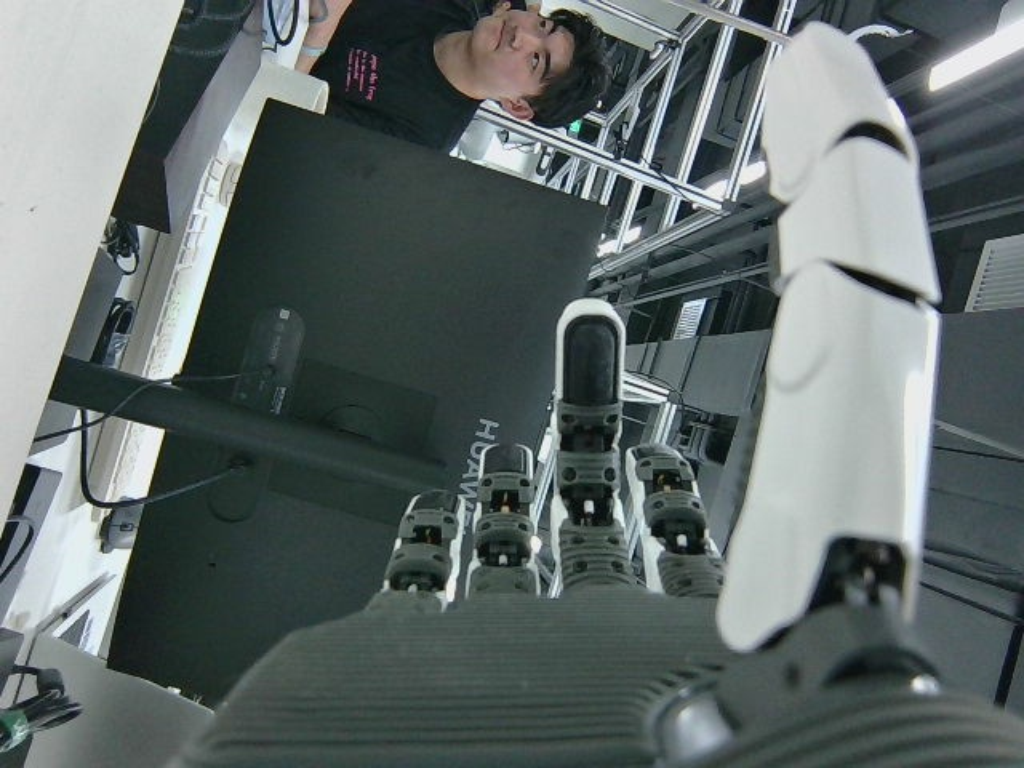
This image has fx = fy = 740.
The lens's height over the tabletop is 17.1 cm.
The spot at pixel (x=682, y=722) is 21.4 cm above the tabletop.
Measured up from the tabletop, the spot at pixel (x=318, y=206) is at 9.5 cm.
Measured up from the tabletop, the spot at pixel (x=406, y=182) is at 16.1 cm.
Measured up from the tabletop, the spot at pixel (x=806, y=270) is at 21.6 cm.
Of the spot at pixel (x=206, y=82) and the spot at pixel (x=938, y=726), the spot at pixel (x=938, y=726) is higher.
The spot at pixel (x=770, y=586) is 21.9 cm above the tabletop.
